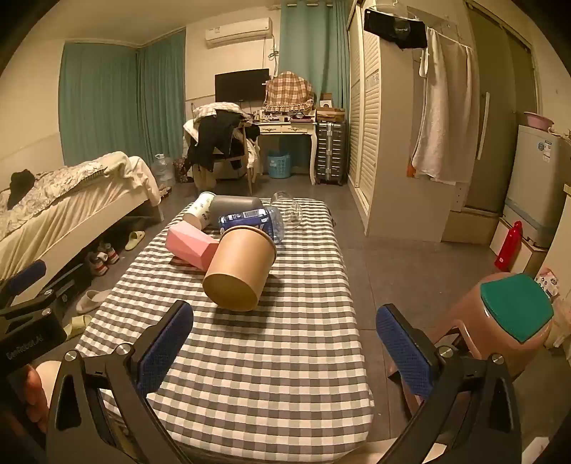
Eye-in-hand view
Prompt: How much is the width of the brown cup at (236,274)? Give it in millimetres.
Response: 73 mm

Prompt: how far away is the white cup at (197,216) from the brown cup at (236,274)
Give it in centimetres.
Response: Best guess: 24.4 cm.

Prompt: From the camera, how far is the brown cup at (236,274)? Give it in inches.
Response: 9.5 in, roughly.

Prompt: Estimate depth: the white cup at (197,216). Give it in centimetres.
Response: Close to 42.9 cm.

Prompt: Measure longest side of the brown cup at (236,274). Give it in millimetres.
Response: Probably 116 mm.

